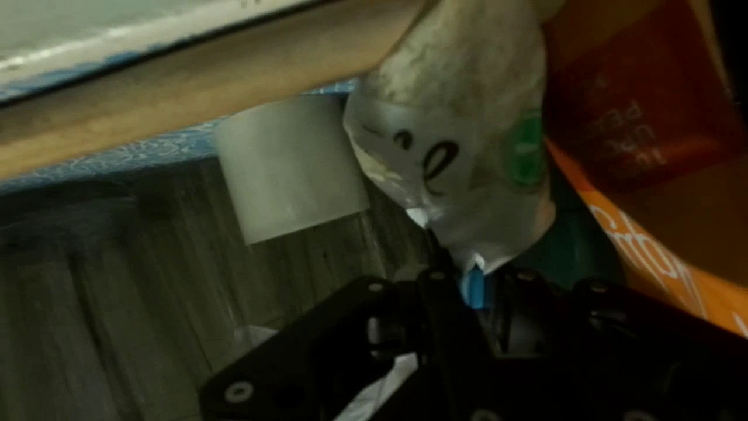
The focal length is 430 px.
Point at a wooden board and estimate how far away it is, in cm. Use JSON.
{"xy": [175, 88], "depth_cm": 9.4}
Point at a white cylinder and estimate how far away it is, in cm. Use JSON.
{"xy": [291, 170], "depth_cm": 16.4}
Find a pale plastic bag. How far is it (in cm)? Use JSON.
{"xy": [450, 134], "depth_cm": 11.4}
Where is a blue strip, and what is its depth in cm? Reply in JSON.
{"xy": [476, 289], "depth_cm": 14.1}
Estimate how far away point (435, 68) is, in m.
0.10
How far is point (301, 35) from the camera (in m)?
0.09
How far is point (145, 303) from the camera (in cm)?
21.9
